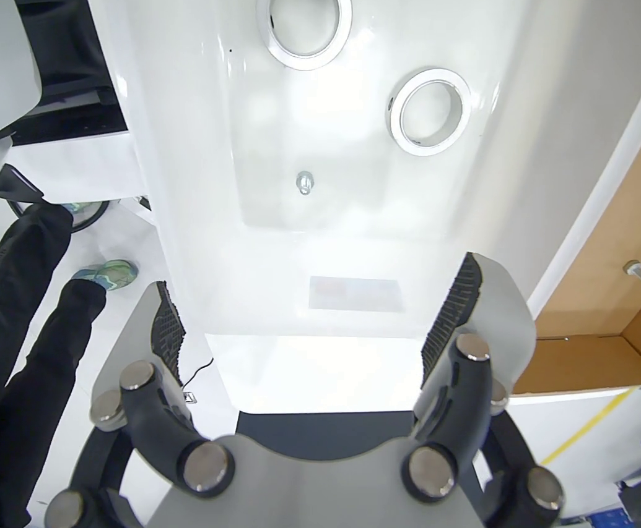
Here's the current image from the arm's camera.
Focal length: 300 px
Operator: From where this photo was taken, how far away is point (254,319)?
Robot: Its depth is about 175 millimetres.
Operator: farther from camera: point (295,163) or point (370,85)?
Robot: Looks like point (295,163).
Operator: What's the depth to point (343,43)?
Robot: Roughly 158 millimetres from the viewpoint.
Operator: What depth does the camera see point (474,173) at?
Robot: 213 millimetres from the camera.
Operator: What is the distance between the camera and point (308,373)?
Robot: I'd say 361 millimetres.
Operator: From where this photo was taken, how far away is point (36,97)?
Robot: Roughly 235 millimetres.
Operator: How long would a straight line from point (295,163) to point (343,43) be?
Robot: I'd say 77 millimetres.
